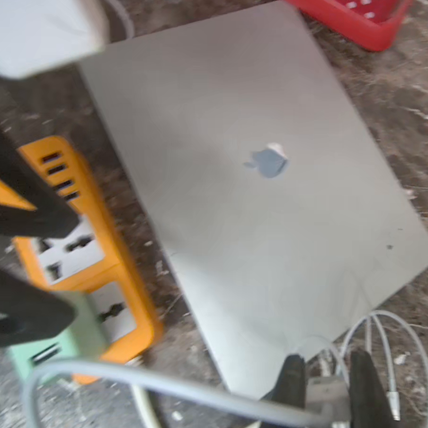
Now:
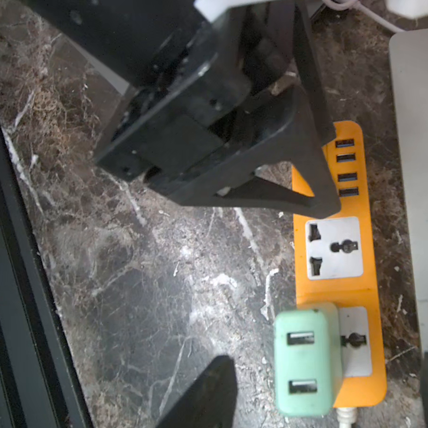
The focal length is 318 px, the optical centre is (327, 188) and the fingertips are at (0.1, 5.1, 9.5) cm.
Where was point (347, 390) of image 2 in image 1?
[116, 350]
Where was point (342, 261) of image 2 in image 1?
[80, 255]
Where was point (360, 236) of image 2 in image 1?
[93, 228]
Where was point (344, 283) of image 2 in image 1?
[88, 272]
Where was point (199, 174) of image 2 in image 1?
out of view
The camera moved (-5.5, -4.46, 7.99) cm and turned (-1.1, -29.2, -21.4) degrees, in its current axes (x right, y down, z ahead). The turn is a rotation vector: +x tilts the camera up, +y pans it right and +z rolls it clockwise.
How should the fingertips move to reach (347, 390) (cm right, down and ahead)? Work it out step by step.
In image 1: (116, 350)
Lens distortion: small
Without the rotation = (116, 350) rotated by (1.1, 29.2, 21.4) degrees = (268, 268)
Shift in y = 268 - 390 = -122 px
Pixels from centre = 268 - 188 = 80 px
Depth = (focal length * move down - pixels from centre * move ahead) / shift = (318 * (-4.46) - 80 * 7.99) / (-122) = (-1418.28 - 639.2) / (-122) = -2057.48 / (-122) = 16.9 cm
Right of the camera: about 1.1 cm
Down from the camera: about 10.0 cm
Offset = (right, down, depth) - fingertips = (1.1, 10.0, 16.9) - (0.1, 5.1, 9.5) = (1.0, 4.9, 7.4) cm
If I closed now, would that point be between the fingertips? no
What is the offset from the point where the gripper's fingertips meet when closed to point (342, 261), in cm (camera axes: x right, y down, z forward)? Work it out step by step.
In image 1: (80, 255)
Lens distortion: small
Without the rotation = (80, 255) rotated by (1.1, 29.2, 21.4) degrees = (272, 187)
Shift in y = 187 - 261 = -74 px
Pixels from centre = 187 - 188 = -1 px
Depth = (focal length * move down - pixels from centre * move ahead) / shift = (318 * (-4.46) - (-1) * 7.99) / (-74) = (-1418.28 - (-7.99)) / (-74) = -1410.29 / (-74) = 19.1 cm
Right of the camera: about 0.9 cm
Down from the camera: about 4.1 cm
Offset = (right, down, depth) - fingertips = (0.9, 4.1, 19.1) - (0.1, 5.1, 9.5) = (0.8, -1.0, 9.6) cm
If I closed now, would that point be between the fingertips? no
